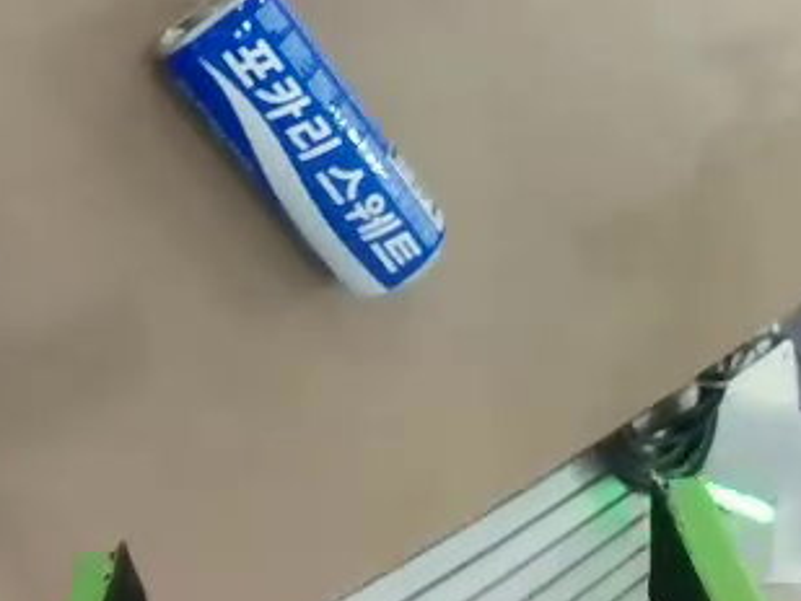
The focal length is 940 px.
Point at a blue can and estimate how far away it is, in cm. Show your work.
Location: (244, 60)
Edge pixels: (257, 180), (358, 103)
Size in pixels = √((358 - 257)² + (180 - 103)²) = 127 px
True size ≈ 4.8 cm
Depth = focal length · true size / size in pixels = 940 · 4.8 / 127 = 35.5 cm
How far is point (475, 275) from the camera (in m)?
0.462
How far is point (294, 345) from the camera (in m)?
0.404
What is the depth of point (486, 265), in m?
0.466
